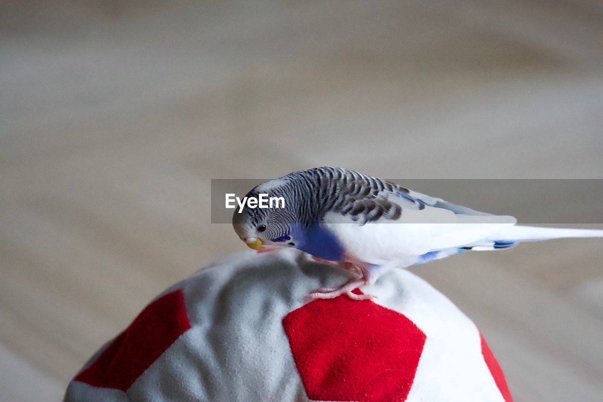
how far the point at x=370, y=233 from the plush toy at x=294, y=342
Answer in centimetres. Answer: The distance is about 6.9 centimeters.
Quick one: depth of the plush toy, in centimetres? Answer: The plush toy sits about 44.8 centimeters away.
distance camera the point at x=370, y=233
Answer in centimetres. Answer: That's 47.7 centimeters.
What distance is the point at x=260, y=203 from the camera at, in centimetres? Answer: About 46.2 centimeters.
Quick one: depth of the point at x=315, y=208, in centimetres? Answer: Roughly 47.6 centimeters from the viewpoint.
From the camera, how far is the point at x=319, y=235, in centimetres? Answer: Maybe 47.6 centimeters.
